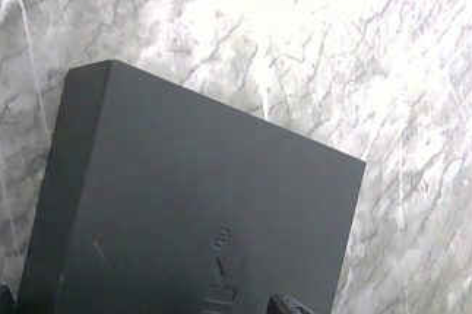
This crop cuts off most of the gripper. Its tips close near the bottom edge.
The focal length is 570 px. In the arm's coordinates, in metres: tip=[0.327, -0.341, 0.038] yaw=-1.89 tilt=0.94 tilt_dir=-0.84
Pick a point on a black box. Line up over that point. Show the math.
Black box: pixel (186, 211)
Going straight down, the gripper lands at: (137, 305)
Error right in the image ≈ 0.012 m
Error up in the image ≈ 0.024 m
Image right, in the arm's axes = (cos(yaw), sin(yaw)) = (cos(-1.89), sin(-1.89)) = (-0.314, -0.949)
Image up, in the arm's axes = (-sin(yaw), cos(yaw)) = (0.949, -0.314)
Move = error right * image right + error up * image up = 0.012 * (-0.314, -0.949) + 0.024 * (0.949, -0.314) = (0.019, -0.019) m
Target = tip + move = (0.327, -0.341) + (0.019, -0.019) = (0.346, -0.360) m
Distance to move = sqrt(0.019^2 + (-0.019)^2) = 0.027 m
Lined up before moving (within 0.02 m)? 0.027 >= 0.02, so no
